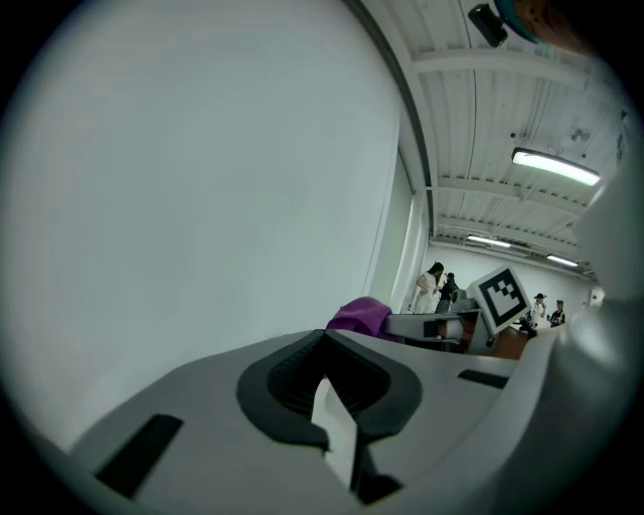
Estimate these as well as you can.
Question: Say how far the point at (324, 313) is from the point at (322, 260).
A. 442 millimeters
B. 224 millimeters
Answer: B

Question: what is distance of the point at (211, 285) to the camera
A. 167 millimeters
B. 269 millimeters
C. 433 millimeters
Answer: B

Question: Please determine how far apart the point at (321, 163) and the point at (415, 194) are.
A. 2464 millimeters
B. 1150 millimeters
Answer: A

Question: Quick one: depth of the point at (318, 291)?
A. 965 millimeters
B. 528 millimeters
Answer: B

Question: What's nearer the camera in this picture, the point at (321, 163) or the point at (324, 313)?
A. the point at (324, 313)
B. the point at (321, 163)
Answer: B

Question: Find the real distance, not the image one, between the point at (202, 239) and the point at (318, 291).
A. 753 millimeters
B. 1464 millimeters
C. 199 millimeters
D. 387 millimeters
Answer: D

Question: Are the camera and the point at (322, 260) separated by more than 900 millimeters?
A. Yes
B. No
Answer: B

